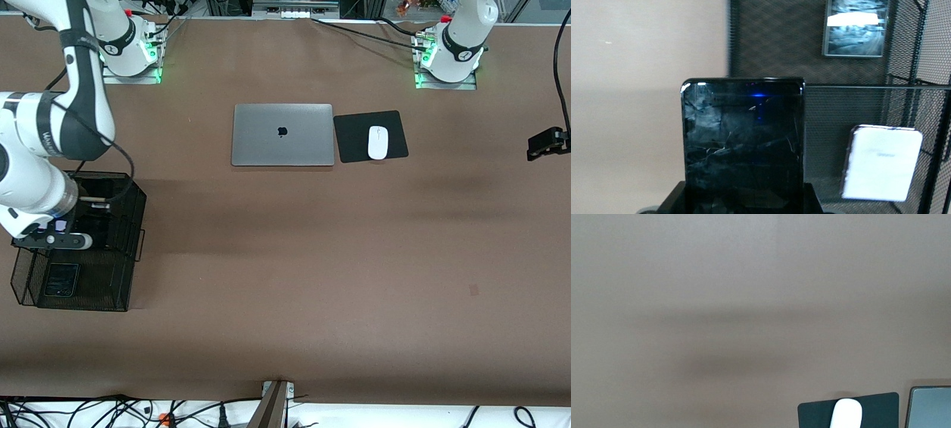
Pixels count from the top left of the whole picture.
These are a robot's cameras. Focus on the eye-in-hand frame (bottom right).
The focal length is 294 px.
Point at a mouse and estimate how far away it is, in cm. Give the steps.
Pixel: (845, 423)
Endpoints: (831, 420), (860, 425)
Apparent span = √((860 - 831)² + (425 - 420)²) = 29 px
Actual span ≈ 6.2 cm
Distance = focal length × actual span / apparent span = 294 × 6.2 / 29 = 62.9 cm
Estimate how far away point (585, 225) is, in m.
0.51
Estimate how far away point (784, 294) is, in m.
0.54
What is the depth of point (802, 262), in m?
0.52
